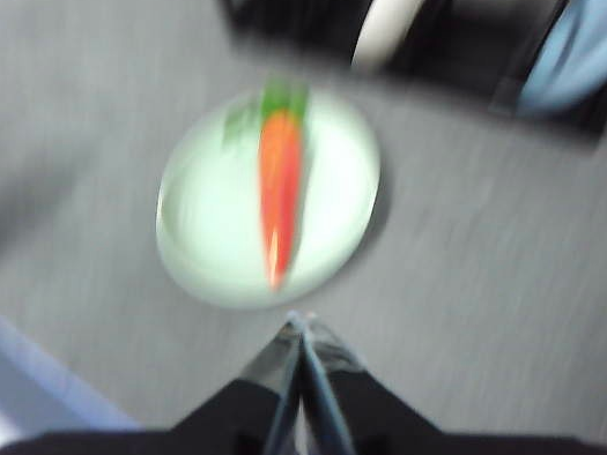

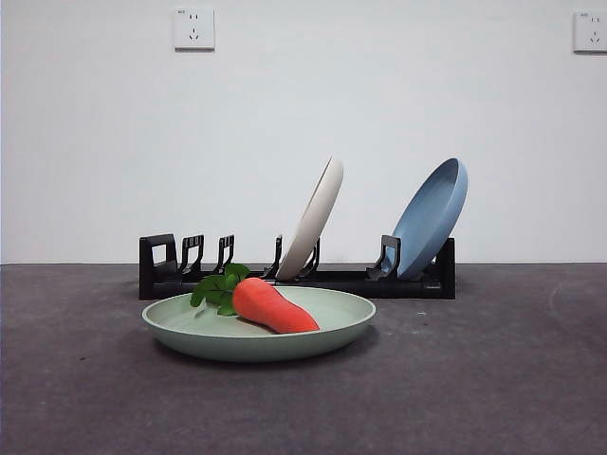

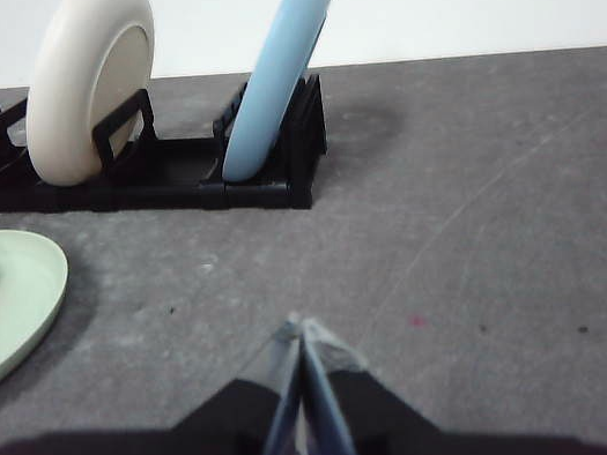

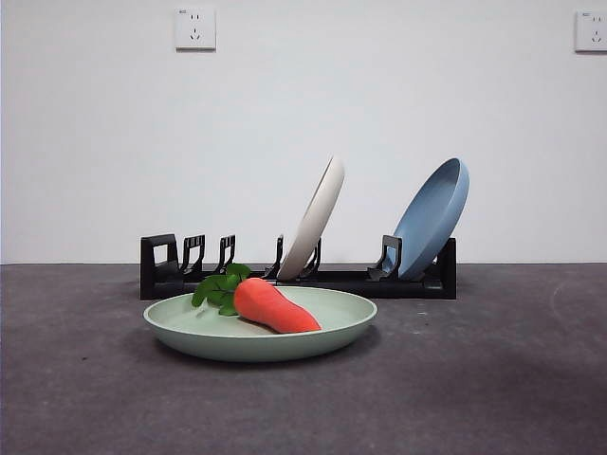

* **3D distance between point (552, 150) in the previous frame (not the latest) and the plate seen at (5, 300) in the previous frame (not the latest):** 45 cm
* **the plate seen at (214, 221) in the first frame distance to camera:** 48 cm
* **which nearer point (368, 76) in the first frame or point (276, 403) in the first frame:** Point (276, 403) in the first frame
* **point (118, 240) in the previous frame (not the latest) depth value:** 43 cm
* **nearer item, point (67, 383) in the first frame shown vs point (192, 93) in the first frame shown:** Point (67, 383) in the first frame shown
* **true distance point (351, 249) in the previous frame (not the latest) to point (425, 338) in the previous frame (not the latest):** 10 cm
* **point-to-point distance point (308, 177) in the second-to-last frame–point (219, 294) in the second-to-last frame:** 14 cm
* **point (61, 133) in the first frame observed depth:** 59 cm
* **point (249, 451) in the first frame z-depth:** 7 cm
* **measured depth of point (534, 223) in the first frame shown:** 42 cm
